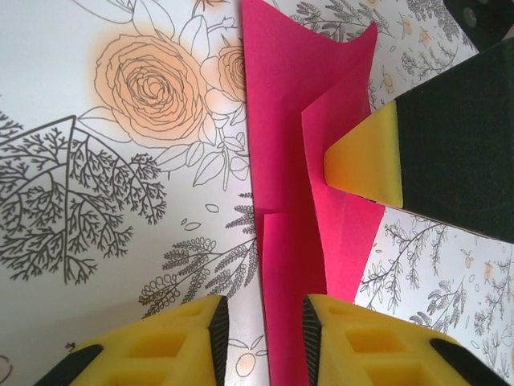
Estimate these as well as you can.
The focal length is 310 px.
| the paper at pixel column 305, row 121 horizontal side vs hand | right |
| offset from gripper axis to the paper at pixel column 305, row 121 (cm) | right by 1.7; up by 4.2 |
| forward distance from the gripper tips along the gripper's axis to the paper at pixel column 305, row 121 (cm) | 6.1 |
